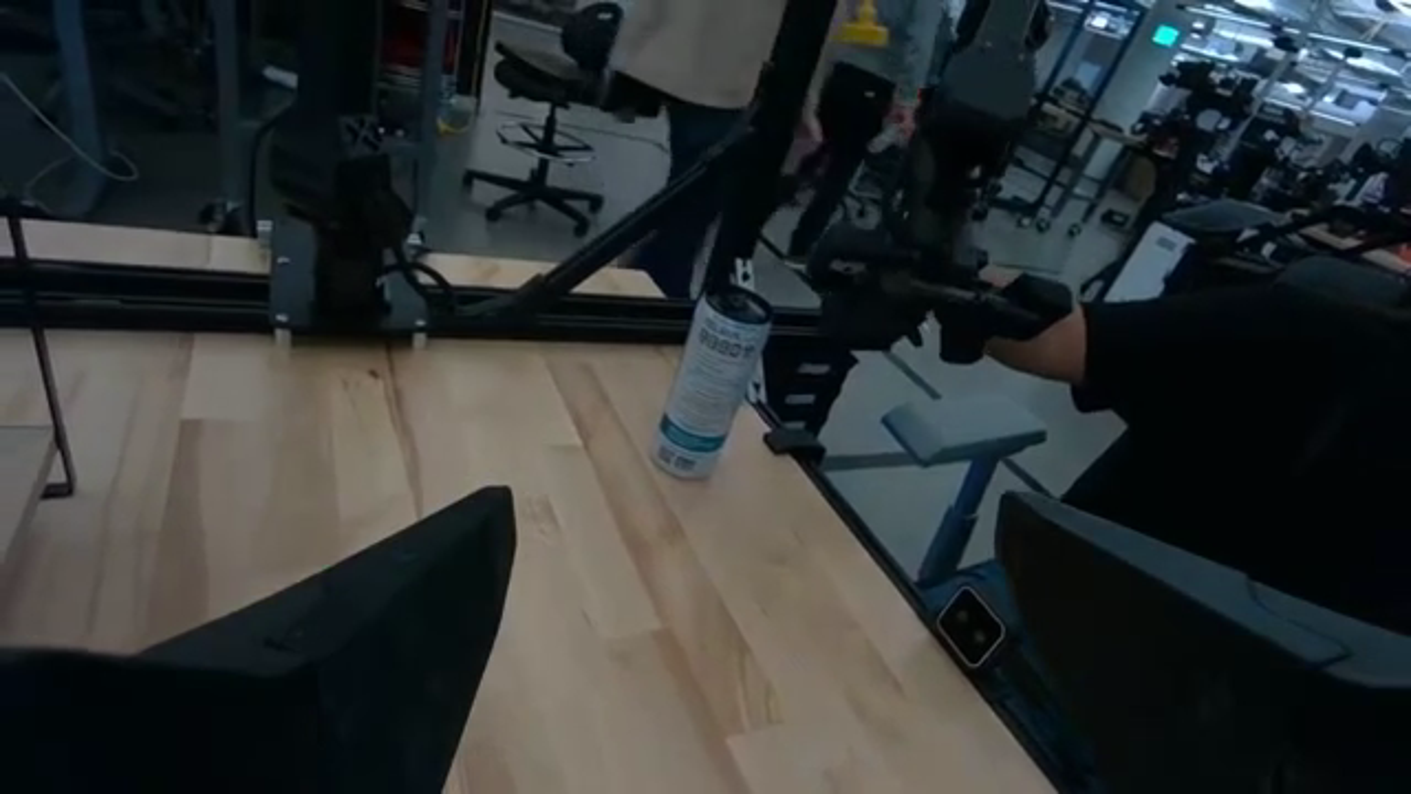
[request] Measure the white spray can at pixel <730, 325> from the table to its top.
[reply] about 15.2 cm
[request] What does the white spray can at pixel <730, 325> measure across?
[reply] about 5.1 cm
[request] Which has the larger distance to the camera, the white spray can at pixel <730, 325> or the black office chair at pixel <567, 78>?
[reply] the black office chair
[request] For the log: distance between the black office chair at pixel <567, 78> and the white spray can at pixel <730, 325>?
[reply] about 304.4 cm
